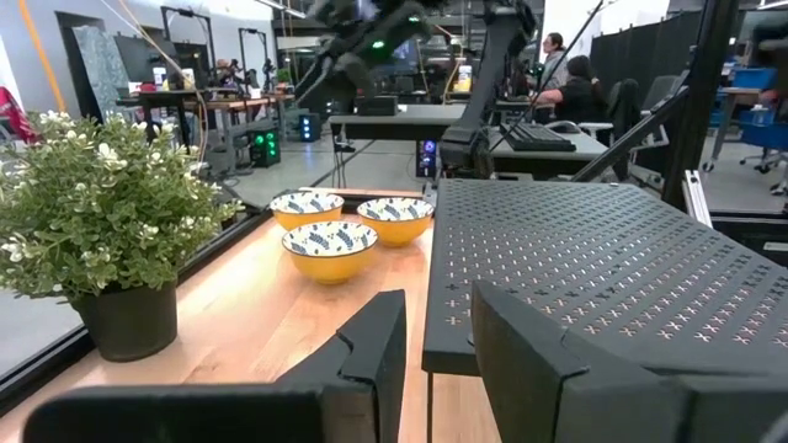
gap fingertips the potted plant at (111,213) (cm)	28.8
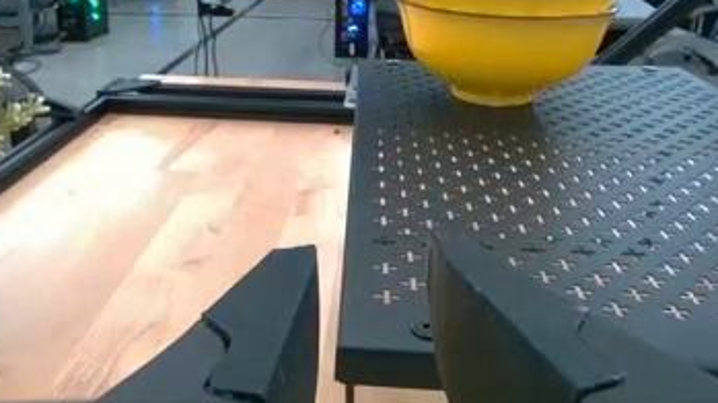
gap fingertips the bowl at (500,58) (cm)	27.9
